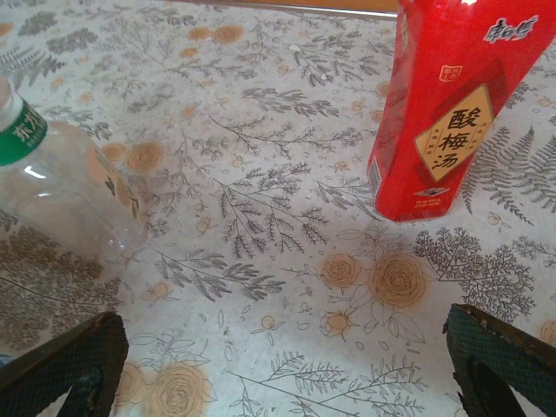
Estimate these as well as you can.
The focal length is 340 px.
* **nearest to tool tip (the red bottle at (443, 104) vs the slim bottle at (52, 174)):** The red bottle
